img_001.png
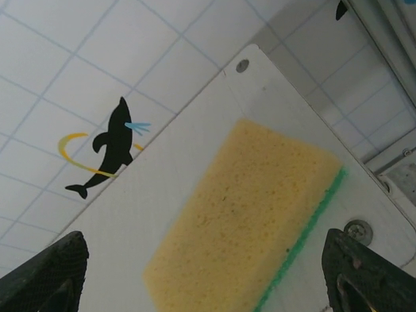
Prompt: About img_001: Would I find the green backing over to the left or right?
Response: right

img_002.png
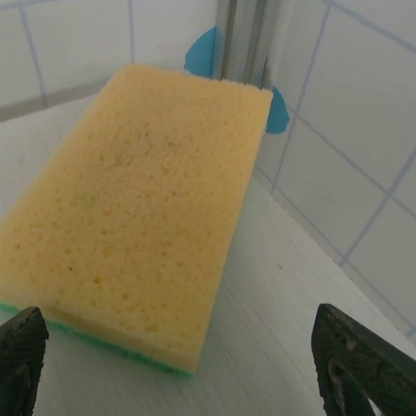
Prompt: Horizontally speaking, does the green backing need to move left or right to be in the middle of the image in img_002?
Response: right

